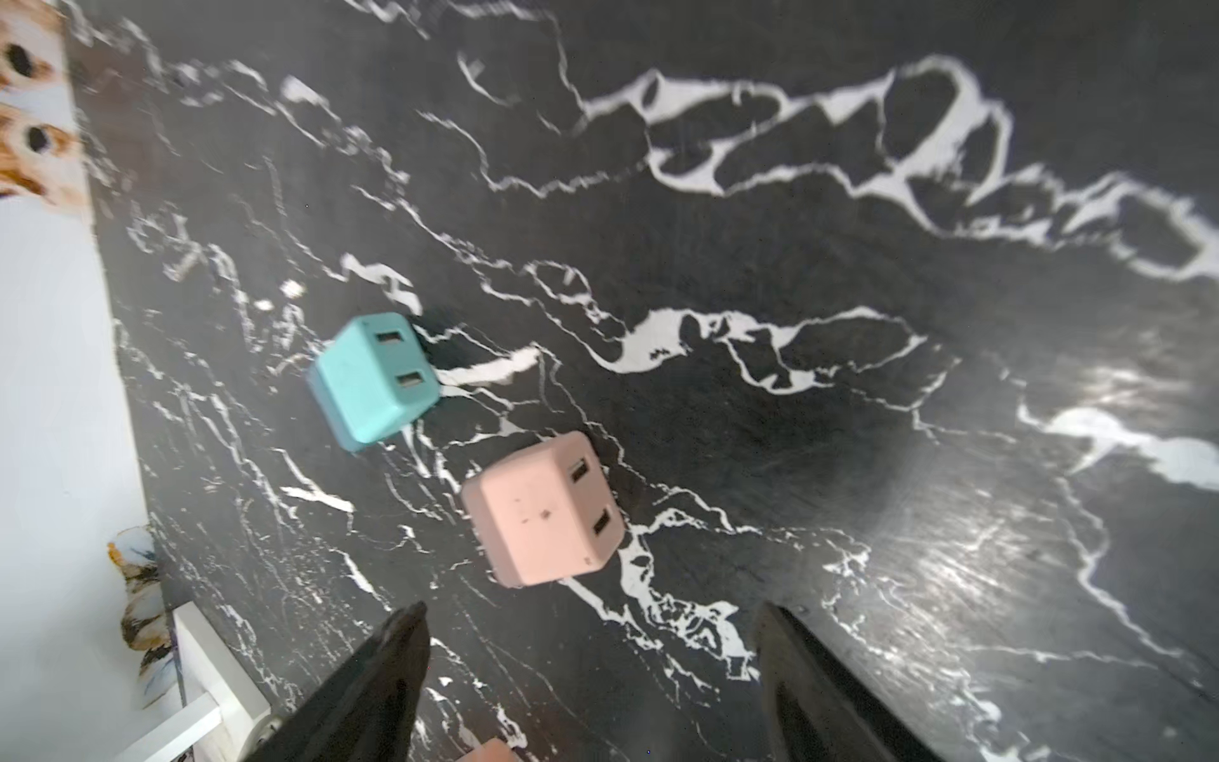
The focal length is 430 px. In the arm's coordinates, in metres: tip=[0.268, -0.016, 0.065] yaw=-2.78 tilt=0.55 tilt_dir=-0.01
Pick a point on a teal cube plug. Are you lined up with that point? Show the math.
Teal cube plug: at (374, 385)
Spot straight below the gripper: (681, 503)
Gap right in the picture: about -0.117 m
Gap up in the picture: about 0.029 m
Picture right, in the arm's axes = (cos(yaw), sin(yaw)) = (cos(-2.78), sin(-2.78)) = (-0.935, -0.354)
Picture up, in the arm's axes = (-sin(yaw), cos(yaw)) = (0.354, -0.935)
Move = gap right * picture right + gap up * picture up = -0.117 * (-0.935, -0.354) + 0.029 * (0.354, -0.935) = (0.120, 0.014) m
Goal = tip + move = (0.268, -0.016) + (0.120, 0.014) = (0.388, -0.002) m
Length of the move = sqrt(0.120^2 + 0.014^2) = 0.121 m
Lined up (within 0.02 m)? 0.121 >= 0.02, so no
